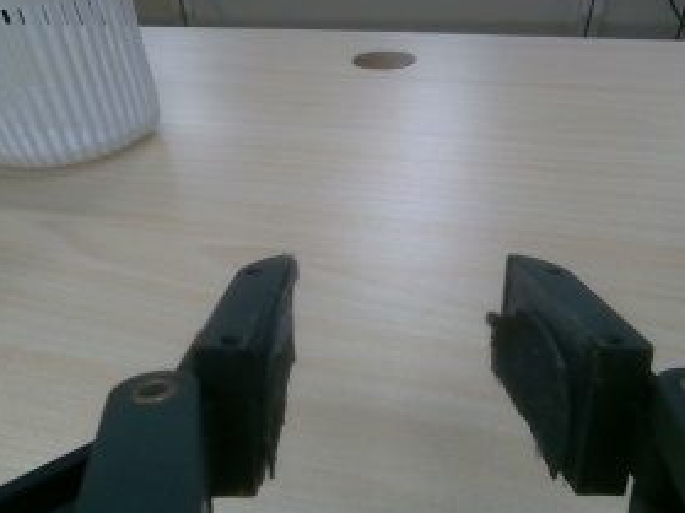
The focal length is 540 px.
Please give distance of pixel column 413, row 8 from pixel column 38, row 231.
1. 268 cm
2. 89 cm
3. 464 cm
4. 154 cm
4
What is the direct line distance between pixel column 590, row 315 and pixel column 418, row 416?
1. 6 cm
2. 4 cm
3. 3 cm
4. 9 cm
4
What distance separates pixel column 499, row 479 from the camera?
1. 14 cm
2. 7 cm
3. 3 cm
1
Taking pixel column 418, row 416 as the closer one, how much farther is pixel column 413, row 8?
1. 141 cm
2. 273 cm
1
How far off is pixel column 38, row 231 from whoever took this picture?
1. 12 cm
2. 34 cm
3. 24 cm
4. 17 cm
3
Do you think pixel column 590, row 315 or pixel column 406, row 173 is closer to the camera?
1. pixel column 590, row 315
2. pixel column 406, row 173
1
What's the distance to pixel column 121, row 254 from the camera position?
1. 48 cm
2. 10 cm
3. 22 cm
3
